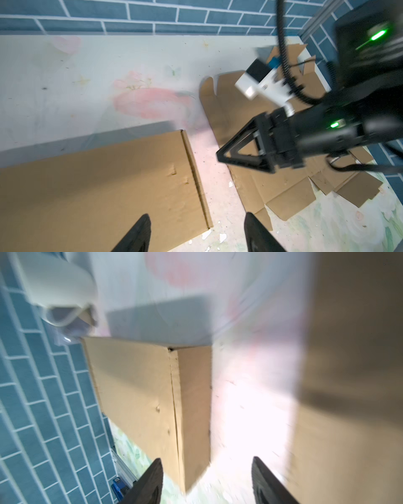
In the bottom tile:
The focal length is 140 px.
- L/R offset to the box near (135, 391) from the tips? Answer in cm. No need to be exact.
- 9 cm left
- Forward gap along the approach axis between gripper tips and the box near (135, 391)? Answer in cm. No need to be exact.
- 10 cm
